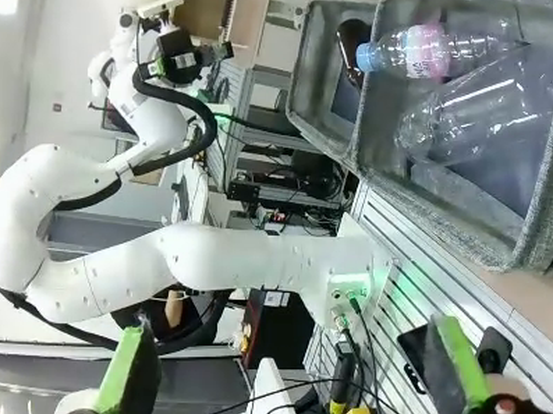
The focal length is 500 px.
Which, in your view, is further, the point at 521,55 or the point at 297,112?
the point at 297,112

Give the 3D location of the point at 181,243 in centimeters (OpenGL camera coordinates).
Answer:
(-16.0, -6.2, -84.4)

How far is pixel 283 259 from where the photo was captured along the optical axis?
918 mm

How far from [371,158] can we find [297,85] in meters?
0.328

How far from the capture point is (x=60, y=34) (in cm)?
503.2

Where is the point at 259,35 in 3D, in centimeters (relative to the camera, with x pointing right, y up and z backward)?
(-7.0, 71.8, -203.5)

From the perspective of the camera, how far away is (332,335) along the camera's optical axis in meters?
1.018

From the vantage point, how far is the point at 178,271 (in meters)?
0.846

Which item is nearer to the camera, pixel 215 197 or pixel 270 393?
pixel 270 393

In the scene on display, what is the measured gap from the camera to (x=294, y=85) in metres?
0.872

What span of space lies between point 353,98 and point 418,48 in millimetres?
347

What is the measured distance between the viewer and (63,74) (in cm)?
517.8

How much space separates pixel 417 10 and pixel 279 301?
1752 mm

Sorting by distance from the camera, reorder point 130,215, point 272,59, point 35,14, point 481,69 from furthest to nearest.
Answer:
1. point 130,215
2. point 35,14
3. point 272,59
4. point 481,69

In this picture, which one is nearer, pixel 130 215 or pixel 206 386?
pixel 206 386

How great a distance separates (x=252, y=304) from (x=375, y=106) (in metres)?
1.845

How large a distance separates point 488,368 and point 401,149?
32.4 cm

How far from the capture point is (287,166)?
2.357 meters

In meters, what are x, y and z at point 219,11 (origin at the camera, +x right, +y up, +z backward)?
(-0.290, 0.988, -2.420)

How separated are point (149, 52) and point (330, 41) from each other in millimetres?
312

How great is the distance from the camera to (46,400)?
293.9 centimetres

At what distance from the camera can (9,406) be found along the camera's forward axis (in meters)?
2.827

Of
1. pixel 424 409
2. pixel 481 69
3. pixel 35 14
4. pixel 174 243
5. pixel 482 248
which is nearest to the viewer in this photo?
pixel 482 248
